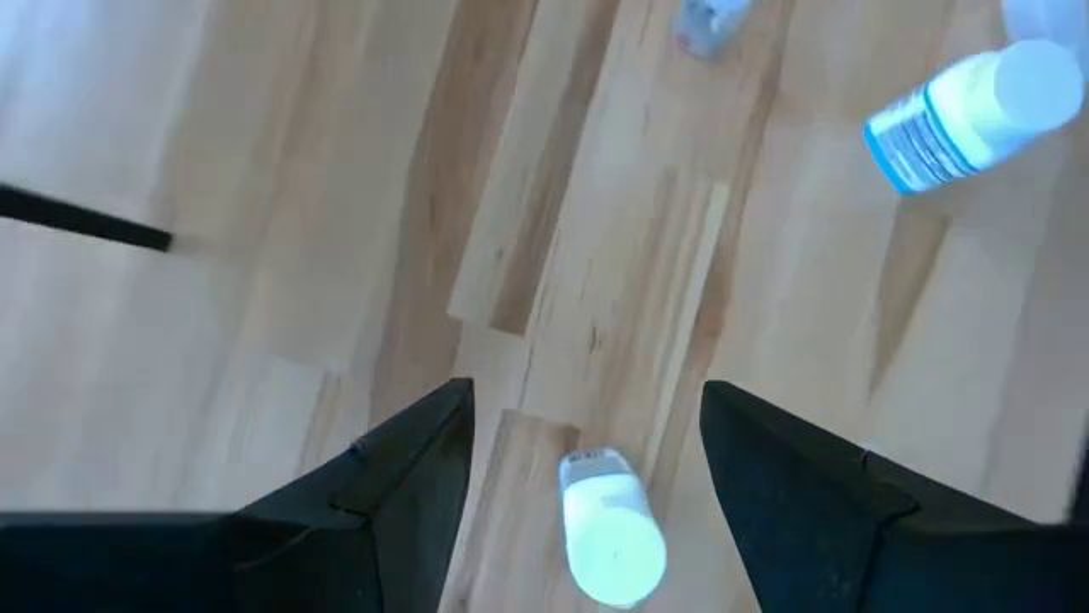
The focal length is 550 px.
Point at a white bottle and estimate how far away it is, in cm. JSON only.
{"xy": [1004, 96], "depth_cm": 22.5}
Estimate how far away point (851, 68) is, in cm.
30.8
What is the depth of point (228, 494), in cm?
29.6
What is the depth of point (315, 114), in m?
0.305
